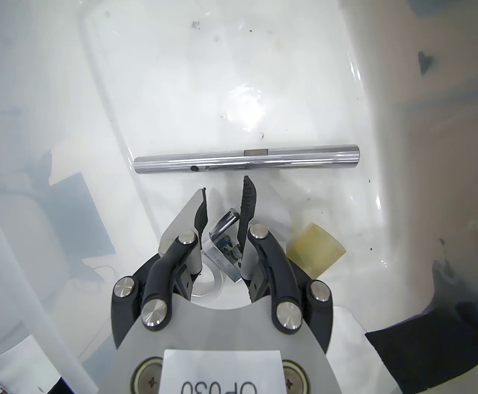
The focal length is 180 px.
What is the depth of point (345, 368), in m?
0.160
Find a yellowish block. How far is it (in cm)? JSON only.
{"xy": [316, 249], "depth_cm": 12.8}
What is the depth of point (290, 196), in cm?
13.6
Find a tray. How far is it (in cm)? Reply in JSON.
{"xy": [224, 74], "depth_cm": 12.7}
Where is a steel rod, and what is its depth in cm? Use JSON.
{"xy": [245, 158], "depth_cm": 13.0}
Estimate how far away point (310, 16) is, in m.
0.110
